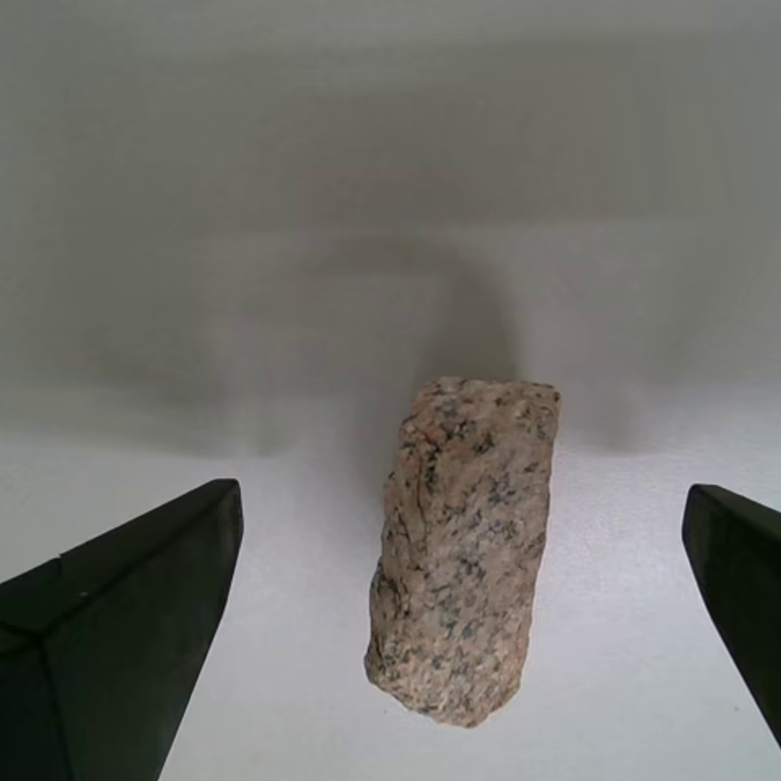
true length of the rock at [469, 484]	54 mm
